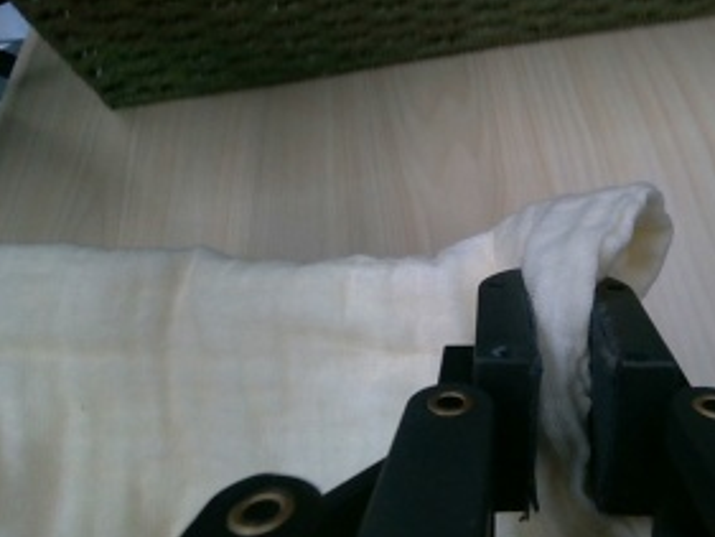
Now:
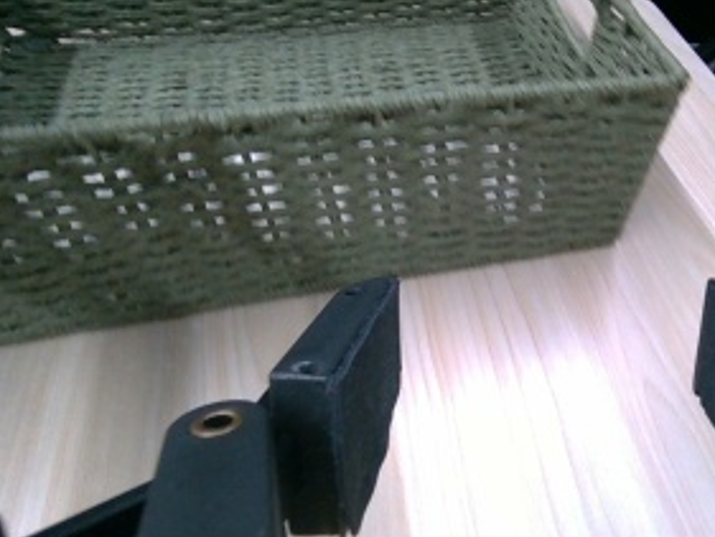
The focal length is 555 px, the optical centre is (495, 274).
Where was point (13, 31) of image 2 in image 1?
out of view
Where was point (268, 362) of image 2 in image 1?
[426, 107]
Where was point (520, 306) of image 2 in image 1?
[667, 61]
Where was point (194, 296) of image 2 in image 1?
[357, 48]
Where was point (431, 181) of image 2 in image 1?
out of view
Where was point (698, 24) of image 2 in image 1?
out of view
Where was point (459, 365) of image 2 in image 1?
[607, 109]
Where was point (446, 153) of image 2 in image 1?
out of view
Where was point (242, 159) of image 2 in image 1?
out of view
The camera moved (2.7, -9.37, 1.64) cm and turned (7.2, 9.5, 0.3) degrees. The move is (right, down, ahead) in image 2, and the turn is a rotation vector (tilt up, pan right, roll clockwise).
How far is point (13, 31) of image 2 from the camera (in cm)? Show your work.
Same point in image 1: out of view, so can't triangulate
Depth by eye ~ 38.7 cm
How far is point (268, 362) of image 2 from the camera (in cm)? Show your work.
Same point in image 1: (426, 107)
Lens distortion: small
Corrected for the turn = (426, 107) rotated by (-7.2, -9.5, -0.3) degrees = (332, 177)
Shift in y = 177 - 362 = -185 px
Pixels from centre = 177 - 274 = -97 px
Depth = (focal length * move down - pixels from centre * move ahead) / shift = (555 * (-9.37) - (-97) * 1.64) / (-185) = (-5200.35 - (-159.08)) / (-185) = -5041.27 / (-185) = 27.3 cm
